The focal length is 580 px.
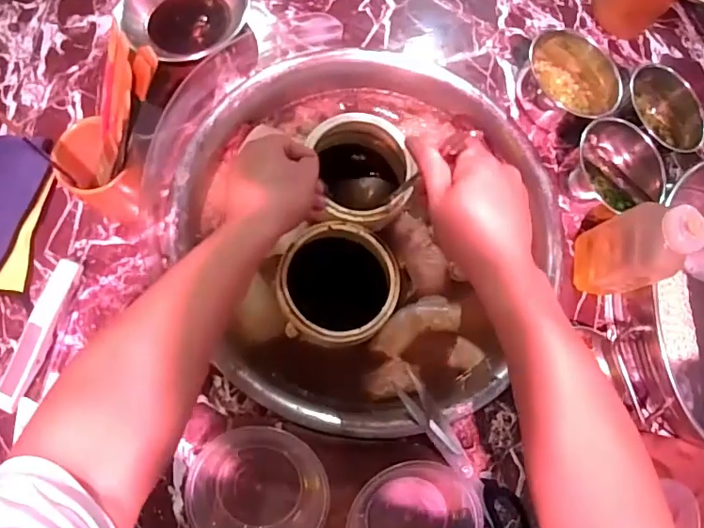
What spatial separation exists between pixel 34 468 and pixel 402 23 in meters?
0.64

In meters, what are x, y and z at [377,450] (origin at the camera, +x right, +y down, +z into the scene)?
(0.029, 0.193, 0.583)

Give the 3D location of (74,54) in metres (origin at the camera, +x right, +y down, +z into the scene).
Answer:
(-0.332, -0.285, 0.643)

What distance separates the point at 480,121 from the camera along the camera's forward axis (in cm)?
68.6

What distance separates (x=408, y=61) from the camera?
67.8 centimetres

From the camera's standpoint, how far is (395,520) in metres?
0.57

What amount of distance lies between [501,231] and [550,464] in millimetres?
165

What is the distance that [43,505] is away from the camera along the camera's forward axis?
0.802 feet

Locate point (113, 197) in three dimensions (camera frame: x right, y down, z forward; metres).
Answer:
(-0.260, -0.082, 0.606)

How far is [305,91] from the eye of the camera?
0.70 metres

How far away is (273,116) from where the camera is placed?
688 mm

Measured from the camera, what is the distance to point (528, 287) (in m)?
0.40

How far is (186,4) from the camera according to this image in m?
0.63

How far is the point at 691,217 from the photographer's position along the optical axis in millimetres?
443
